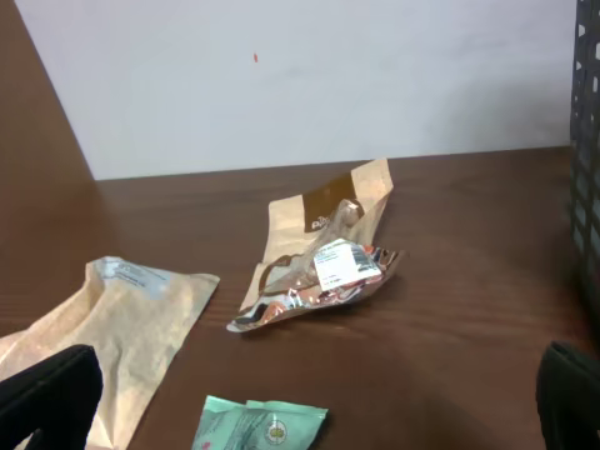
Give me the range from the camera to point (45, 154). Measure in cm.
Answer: That's 63.6 centimetres.
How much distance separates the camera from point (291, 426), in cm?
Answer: 23.5 centimetres from the camera.
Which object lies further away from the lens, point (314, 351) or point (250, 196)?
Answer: Point (250, 196).
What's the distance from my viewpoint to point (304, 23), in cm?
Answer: I'd say 54.0 centimetres.
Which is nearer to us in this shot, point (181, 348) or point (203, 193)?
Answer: Point (181, 348), by the look of it.
